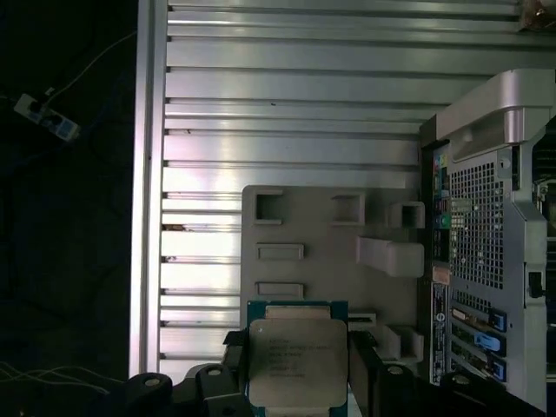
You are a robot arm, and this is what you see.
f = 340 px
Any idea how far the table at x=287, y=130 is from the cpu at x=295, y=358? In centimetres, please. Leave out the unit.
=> 33.0
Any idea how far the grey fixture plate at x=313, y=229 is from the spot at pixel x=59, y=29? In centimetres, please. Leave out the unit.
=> 139.3
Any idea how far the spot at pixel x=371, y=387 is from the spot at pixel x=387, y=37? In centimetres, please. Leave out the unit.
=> 44.2
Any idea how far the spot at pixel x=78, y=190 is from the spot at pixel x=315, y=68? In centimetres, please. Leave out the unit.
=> 110.8
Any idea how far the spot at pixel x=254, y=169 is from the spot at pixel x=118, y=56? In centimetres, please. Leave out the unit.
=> 113.3
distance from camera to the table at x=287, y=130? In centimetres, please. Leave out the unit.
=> 43.0
